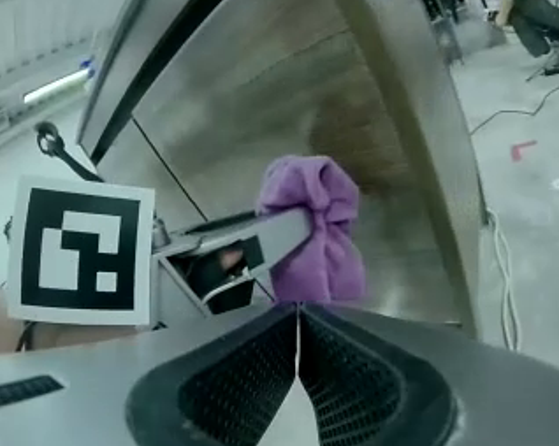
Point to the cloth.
(317, 225)
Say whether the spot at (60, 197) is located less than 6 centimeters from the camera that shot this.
No
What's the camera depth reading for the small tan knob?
No small tan knob visible
